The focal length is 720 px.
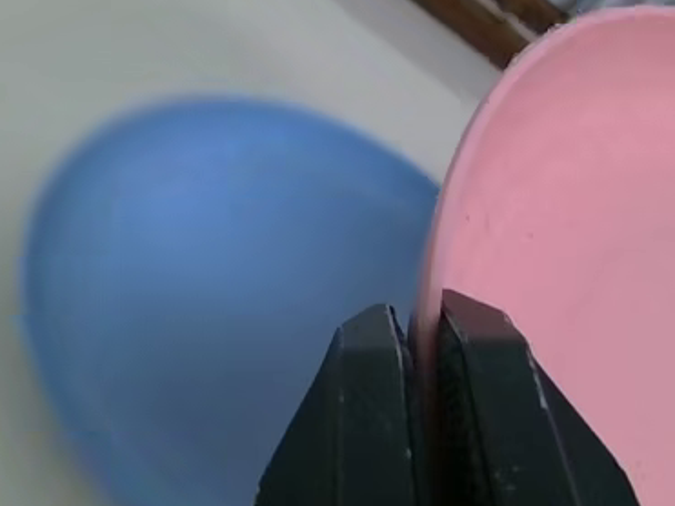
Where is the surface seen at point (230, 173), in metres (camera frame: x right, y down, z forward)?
(-0.040, -0.029, 0.268)

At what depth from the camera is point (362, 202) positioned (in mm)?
301

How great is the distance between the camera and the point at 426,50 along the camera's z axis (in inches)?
19.02

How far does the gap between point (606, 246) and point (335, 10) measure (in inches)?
13.53

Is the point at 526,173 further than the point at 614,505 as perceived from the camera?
Yes

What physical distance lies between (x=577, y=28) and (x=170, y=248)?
148mm

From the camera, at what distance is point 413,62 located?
0.459 meters

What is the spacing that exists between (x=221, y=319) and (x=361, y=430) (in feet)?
0.583

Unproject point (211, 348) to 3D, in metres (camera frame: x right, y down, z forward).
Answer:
(-0.040, 0.031, 0.229)

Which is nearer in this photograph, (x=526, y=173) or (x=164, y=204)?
(x=526, y=173)

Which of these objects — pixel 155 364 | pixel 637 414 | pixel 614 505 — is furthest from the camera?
pixel 155 364

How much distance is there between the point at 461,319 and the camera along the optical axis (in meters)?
0.082

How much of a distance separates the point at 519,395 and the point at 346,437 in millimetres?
18

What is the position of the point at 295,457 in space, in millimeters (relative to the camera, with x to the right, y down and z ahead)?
(-4, 19, 66)

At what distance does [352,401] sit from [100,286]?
0.157 metres

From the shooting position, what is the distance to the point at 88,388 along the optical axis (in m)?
0.187

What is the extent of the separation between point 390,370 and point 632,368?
0.245 feet

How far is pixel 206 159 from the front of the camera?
0.264m

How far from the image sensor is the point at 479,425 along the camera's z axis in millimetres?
67

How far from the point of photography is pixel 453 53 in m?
0.501

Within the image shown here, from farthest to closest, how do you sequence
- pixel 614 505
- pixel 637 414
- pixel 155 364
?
1. pixel 155 364
2. pixel 637 414
3. pixel 614 505

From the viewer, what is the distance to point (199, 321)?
233 mm

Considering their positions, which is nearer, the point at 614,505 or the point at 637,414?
the point at 614,505
